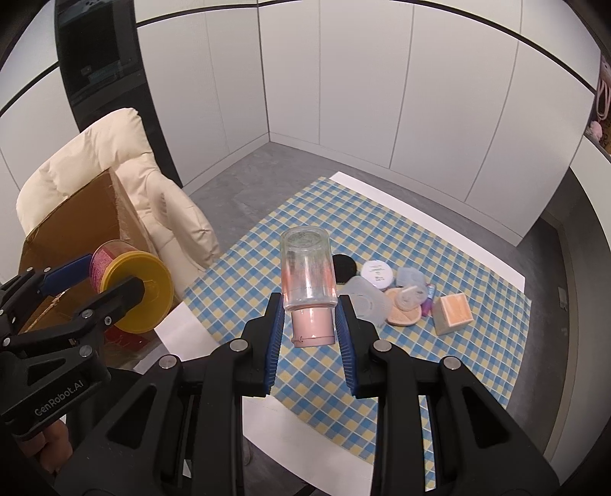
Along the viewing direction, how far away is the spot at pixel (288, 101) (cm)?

129.2 cm

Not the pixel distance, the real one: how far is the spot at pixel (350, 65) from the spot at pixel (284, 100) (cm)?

52.3 cm

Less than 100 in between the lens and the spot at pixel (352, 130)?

yes

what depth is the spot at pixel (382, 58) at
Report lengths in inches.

31.7 in

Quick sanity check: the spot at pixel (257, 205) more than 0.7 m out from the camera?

yes

